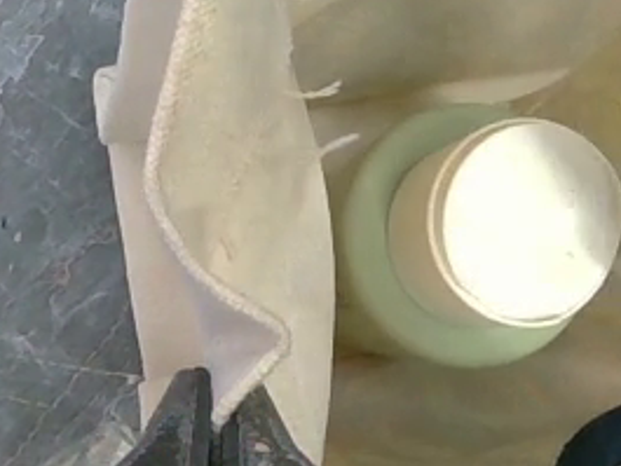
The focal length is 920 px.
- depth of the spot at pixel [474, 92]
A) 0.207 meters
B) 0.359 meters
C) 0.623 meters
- B)
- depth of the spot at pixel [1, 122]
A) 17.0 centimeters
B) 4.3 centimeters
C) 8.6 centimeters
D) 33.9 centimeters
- D)
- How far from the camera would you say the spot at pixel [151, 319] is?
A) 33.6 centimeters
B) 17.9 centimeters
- A)
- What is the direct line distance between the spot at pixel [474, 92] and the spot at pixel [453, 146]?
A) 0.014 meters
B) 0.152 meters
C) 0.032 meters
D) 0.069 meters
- B)
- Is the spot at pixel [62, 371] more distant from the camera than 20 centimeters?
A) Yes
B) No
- A)
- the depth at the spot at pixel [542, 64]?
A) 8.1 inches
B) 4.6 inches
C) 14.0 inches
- C)
